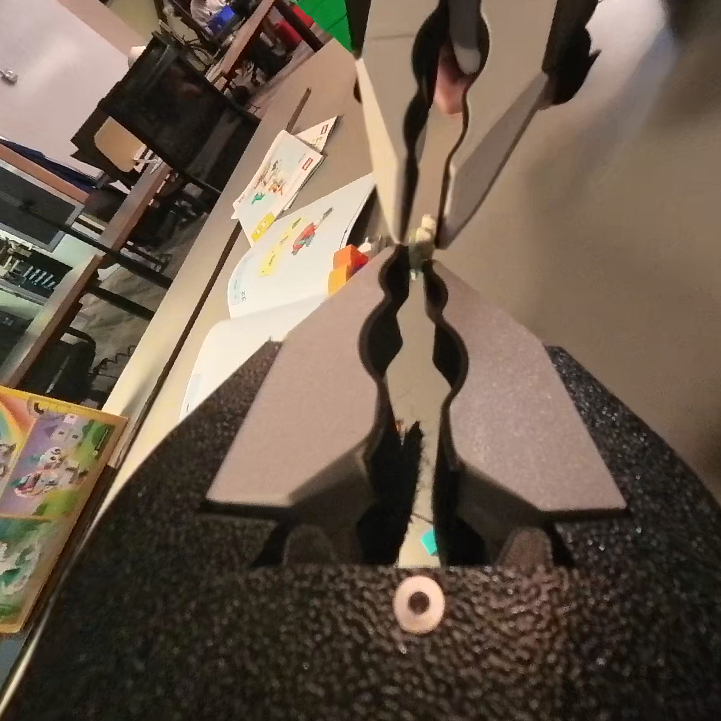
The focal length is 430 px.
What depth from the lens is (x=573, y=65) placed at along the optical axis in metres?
0.169

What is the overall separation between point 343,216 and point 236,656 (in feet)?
1.040

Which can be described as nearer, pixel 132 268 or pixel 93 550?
pixel 93 550

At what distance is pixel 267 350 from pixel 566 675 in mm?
74

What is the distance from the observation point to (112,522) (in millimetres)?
70

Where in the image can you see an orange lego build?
(345,265)

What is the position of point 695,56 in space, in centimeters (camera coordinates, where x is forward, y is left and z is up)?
(16.6, -15.7, 14.3)

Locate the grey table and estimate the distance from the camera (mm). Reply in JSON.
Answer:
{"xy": [678, 237], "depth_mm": 146}

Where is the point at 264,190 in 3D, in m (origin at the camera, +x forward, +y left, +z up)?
(0.539, 0.119, 0.221)

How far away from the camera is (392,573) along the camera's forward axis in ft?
0.185

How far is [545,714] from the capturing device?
1.77 inches

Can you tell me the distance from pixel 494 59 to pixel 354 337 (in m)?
0.106

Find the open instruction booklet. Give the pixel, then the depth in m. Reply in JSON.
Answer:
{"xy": [284, 265], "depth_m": 0.363}

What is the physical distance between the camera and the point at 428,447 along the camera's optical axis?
0.199 meters

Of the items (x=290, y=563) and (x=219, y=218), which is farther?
(x=219, y=218)

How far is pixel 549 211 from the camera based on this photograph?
197 mm

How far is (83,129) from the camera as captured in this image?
86.62 inches

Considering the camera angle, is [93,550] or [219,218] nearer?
[93,550]

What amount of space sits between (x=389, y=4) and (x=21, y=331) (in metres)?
3.313

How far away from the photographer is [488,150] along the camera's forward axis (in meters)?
0.127
